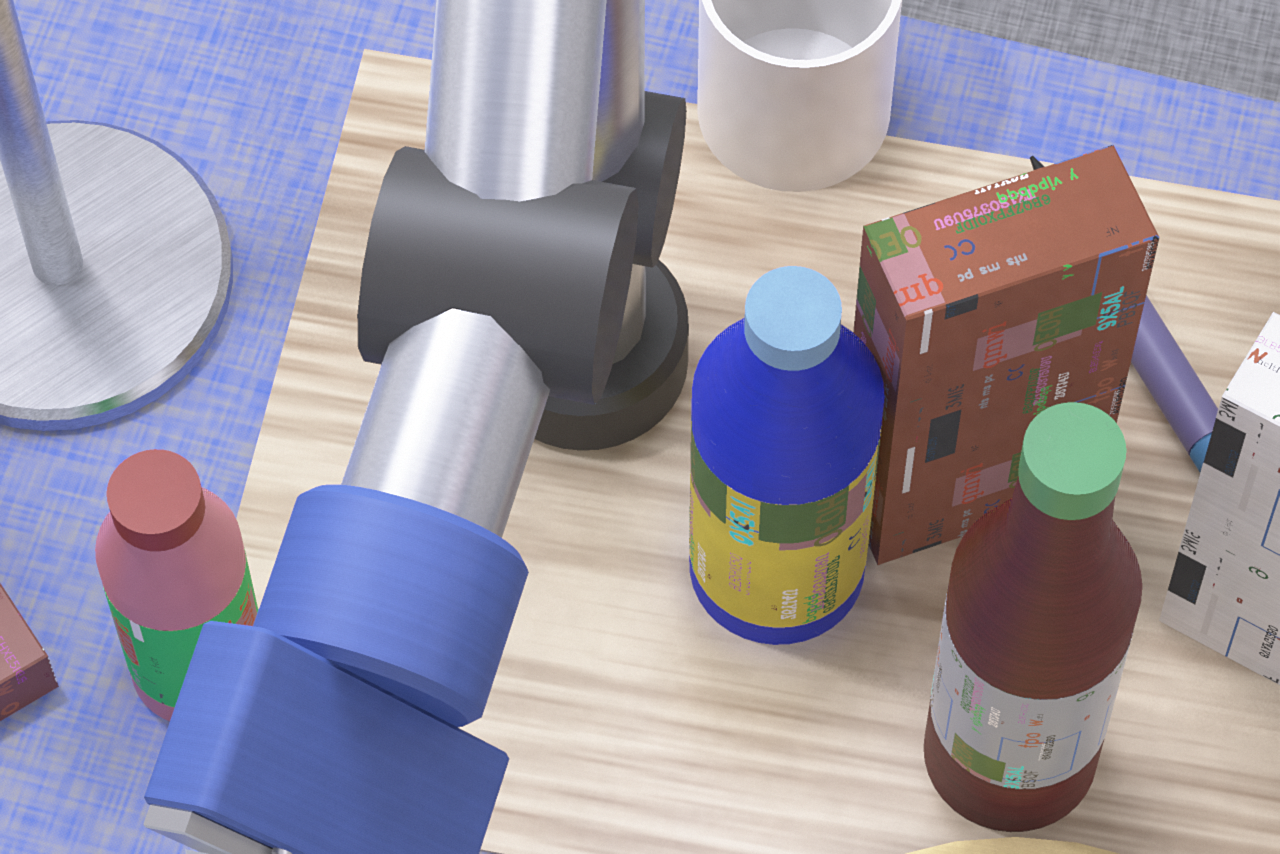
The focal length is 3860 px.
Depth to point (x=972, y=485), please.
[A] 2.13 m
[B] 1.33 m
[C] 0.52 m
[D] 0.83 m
B
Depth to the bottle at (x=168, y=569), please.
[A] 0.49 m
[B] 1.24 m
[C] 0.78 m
B
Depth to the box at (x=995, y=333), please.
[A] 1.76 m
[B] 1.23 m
B
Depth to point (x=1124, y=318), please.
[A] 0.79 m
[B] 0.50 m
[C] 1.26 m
C
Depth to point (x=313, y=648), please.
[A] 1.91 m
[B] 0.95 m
B
